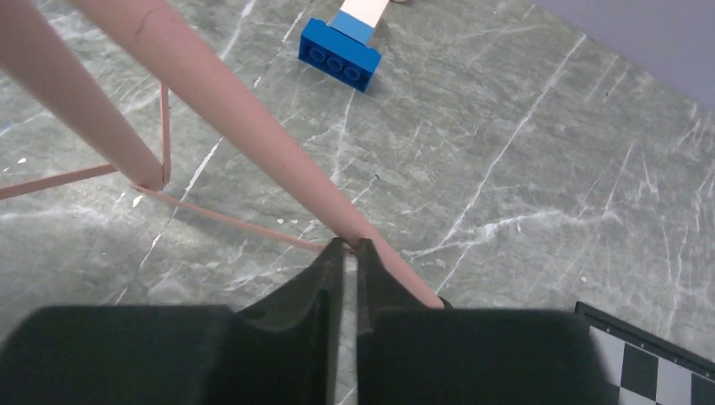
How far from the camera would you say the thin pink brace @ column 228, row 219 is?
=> approx. 26.4 cm
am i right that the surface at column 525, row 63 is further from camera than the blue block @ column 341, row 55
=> yep
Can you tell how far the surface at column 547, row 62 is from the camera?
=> approx. 38.4 cm
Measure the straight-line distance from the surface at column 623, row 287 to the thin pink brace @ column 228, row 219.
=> approx. 35.4 cm
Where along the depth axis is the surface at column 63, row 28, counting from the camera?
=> approx. 26.9 cm
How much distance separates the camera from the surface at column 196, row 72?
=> approx. 9.6 cm
